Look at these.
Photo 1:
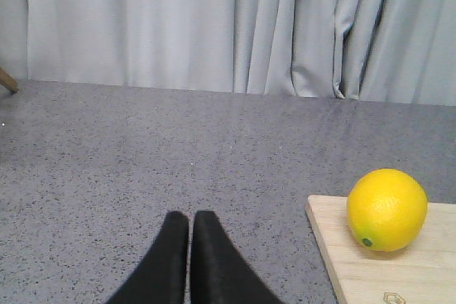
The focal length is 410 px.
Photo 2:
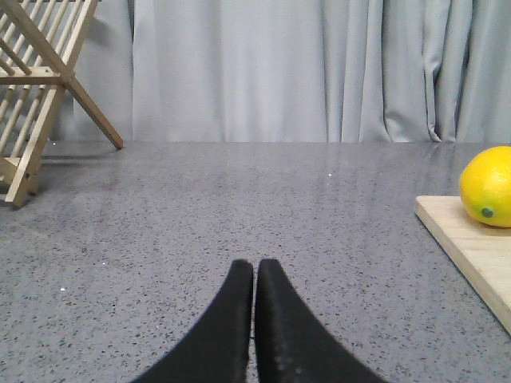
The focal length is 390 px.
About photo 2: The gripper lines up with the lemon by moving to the right.
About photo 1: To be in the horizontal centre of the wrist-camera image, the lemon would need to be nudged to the left.
